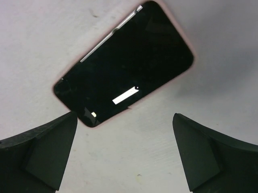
Checking: how far is the pink phone case seen at (186, 71) from my camera right now? A rough figure will do. Reply in plain English.
Roughly 0.16 meters.

Looking at this frame, should the TCP go left to align with the pink phone case seen at (186, 71)?
No

